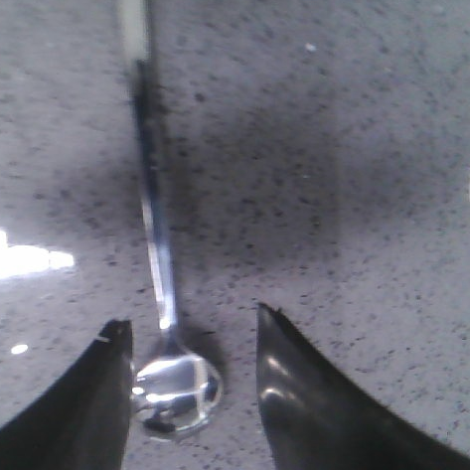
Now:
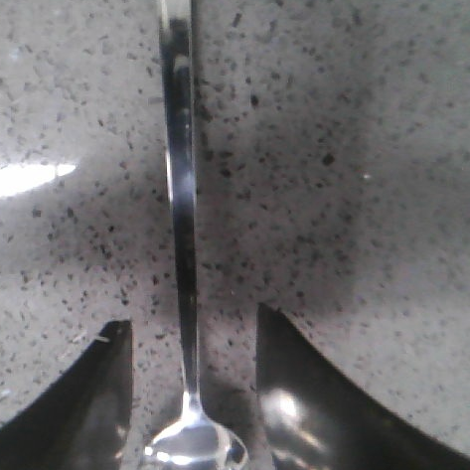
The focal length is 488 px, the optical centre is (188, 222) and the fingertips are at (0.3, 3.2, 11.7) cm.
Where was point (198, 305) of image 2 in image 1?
[169, 261]
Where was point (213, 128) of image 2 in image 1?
[169, 120]
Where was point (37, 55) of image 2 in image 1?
[37, 76]
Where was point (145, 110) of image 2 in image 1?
[118, 111]
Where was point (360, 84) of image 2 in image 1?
[277, 80]
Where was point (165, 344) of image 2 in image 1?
[145, 296]
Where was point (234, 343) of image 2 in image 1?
[201, 291]
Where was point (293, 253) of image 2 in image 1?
[240, 213]
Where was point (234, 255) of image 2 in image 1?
[194, 219]
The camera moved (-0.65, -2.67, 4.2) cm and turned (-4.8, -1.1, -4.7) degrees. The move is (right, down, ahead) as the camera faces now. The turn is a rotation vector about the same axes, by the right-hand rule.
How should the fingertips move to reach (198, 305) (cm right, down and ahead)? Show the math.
Match in image 1: (169, 261)
Lens distortion: small
With the camera's turn undone = (169, 261) rotated by (4.8, 1.1, 4.7) degrees = (177, 219)
Shift in y = 219 - 305 = -86 px
Pixels from centre = 219 - 222 = -3 px
Depth = (focal length * move down - pixels from centre * move ahead) / shift = (488 * (-2.67) - (-3) * 4.2) / (-86) = (-1302.96 - (-12.6)) / (-86) = -1290.36 / (-86) = 15.0 cm
Right of the camera = (x - centre x) * depth / focal length = (198 - 188) * 15.0 / 488 = 0.3 cm
Down from the camera = (y - centre y) * depth / focal length = (305 - 222) * 15.0 / 488 = 2.6 cm
Offset = (right, down, depth) - fingertips = (0.3, 2.6, 15.0) - (0.3, 3.2, 11.7) = (0.0, -0.6, 3.3) cm
Is that point where the fingertips would close? no
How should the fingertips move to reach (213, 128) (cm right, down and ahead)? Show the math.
Match in image 1: (169, 120)
Lens distortion: small
With the camera's turn undone = (169, 120) rotated by (4.8, 1.1, 4.7) degrees = (188, 76)
Shift in y = 76 - 128 = -52 px
Pixels from centre = 76 - 222 = -146 px
Depth = (focal length * move down - pixels from centre * move ahead) / shift = (488 * (-2.67) - (-146) * 4.2) / (-52) = (-1302.96 - (-613.2)) / (-52) = -689.76 / (-52) = 13.3 cm
Right of the camera = (x - centre x) * depth / focal length = (213 - 188) * 13.3 / 488 = 0.7 cm
Down from the camera = (y - centre y) * depth / focal length = (128 - 222) * 13.3 / 488 = -2.6 cm
Offset = (right, down, depth) - fingertips = (0.7, -2.6, 13.3) - (0.3, 3.2, 11.7) = (0.4, -5.8, 1.6) cm
Is that point where the fingertips would close? no
